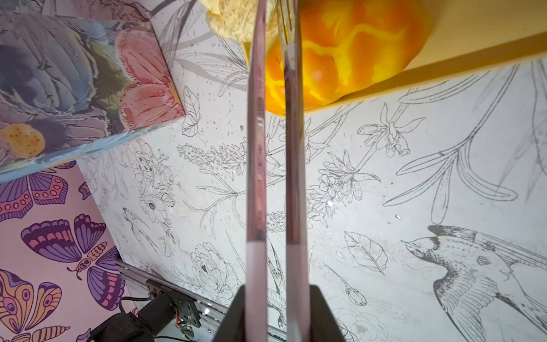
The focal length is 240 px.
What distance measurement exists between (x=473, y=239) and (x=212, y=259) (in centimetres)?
35.7

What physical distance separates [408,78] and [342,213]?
0.405 feet

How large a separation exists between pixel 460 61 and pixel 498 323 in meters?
0.188

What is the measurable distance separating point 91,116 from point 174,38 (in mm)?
120

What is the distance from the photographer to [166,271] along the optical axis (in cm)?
55.4

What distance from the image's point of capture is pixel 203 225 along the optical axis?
386 millimetres

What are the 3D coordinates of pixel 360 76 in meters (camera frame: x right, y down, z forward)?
(0.055, -0.056, 0.147)

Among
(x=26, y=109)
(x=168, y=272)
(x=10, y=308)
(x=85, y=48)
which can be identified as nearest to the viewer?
(x=26, y=109)

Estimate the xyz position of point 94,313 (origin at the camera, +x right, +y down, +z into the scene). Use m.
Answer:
(-0.534, 0.397, 0.734)

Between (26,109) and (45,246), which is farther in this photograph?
(45,246)

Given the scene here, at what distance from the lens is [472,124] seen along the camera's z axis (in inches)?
5.83

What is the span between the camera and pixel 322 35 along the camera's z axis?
0.471ft

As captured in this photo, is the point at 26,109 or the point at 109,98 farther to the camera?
the point at 109,98

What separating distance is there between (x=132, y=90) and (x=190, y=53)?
2.88 inches

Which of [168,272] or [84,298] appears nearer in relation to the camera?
[168,272]

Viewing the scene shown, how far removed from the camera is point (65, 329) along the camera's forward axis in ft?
2.234

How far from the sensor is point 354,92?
0.550 feet

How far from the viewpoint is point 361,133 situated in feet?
0.626

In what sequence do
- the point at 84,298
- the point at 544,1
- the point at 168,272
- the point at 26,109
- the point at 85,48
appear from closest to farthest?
the point at 544,1 < the point at 26,109 < the point at 85,48 < the point at 168,272 < the point at 84,298

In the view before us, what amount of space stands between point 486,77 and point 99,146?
0.348 metres

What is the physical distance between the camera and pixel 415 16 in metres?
0.127

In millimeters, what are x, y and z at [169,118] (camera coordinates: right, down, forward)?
(-127, -60, 292)

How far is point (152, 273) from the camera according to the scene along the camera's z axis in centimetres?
61.4
